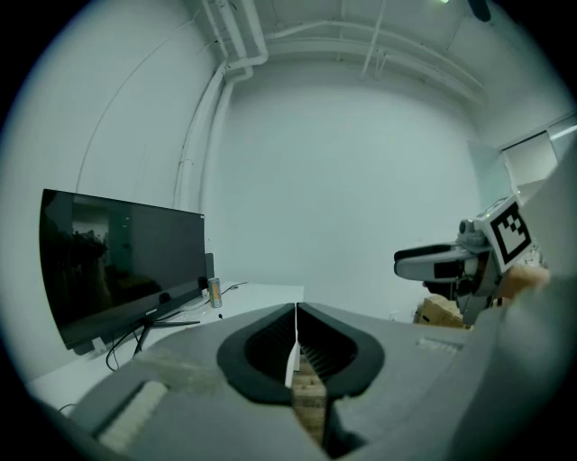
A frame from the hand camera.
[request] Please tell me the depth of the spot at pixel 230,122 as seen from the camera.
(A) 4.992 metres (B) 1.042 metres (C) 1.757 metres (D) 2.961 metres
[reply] (B) 1.042 metres
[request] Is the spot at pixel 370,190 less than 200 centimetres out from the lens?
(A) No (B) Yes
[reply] (B) Yes
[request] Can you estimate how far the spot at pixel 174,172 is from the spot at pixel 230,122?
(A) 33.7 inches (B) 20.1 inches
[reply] (A) 33.7 inches
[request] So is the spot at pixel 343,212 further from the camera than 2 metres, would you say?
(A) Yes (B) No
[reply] (B) No
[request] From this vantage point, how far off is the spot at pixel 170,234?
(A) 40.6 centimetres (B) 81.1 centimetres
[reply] (A) 40.6 centimetres
